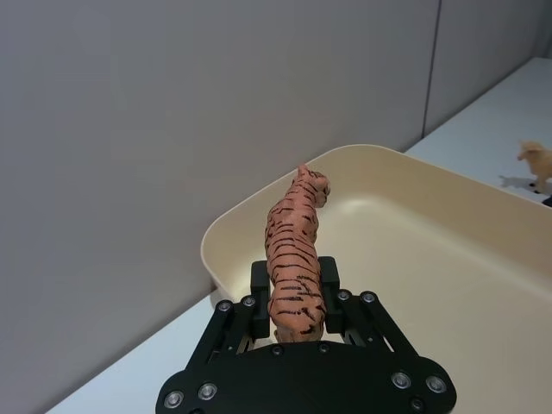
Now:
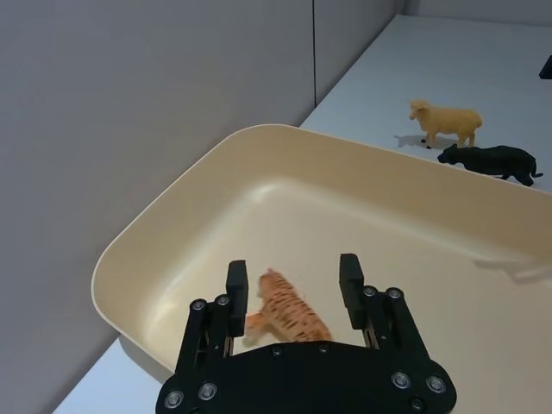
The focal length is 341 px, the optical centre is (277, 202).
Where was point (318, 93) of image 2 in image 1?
[428, 124]
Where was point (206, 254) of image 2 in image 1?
hidden
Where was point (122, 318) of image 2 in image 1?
[219, 277]
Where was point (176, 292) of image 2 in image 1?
hidden
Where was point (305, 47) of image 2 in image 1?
[421, 81]
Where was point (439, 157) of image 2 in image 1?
[545, 200]
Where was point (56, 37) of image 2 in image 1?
[221, 60]
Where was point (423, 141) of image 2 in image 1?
[531, 184]
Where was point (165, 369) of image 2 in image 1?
hidden
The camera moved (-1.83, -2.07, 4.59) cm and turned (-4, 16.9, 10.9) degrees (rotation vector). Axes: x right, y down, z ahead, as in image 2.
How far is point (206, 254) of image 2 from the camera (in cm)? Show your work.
In image 1: hidden, so can't triangulate
Depth: about 33.7 cm
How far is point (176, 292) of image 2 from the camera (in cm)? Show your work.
In image 1: hidden, so can't triangulate
Depth: about 30.7 cm
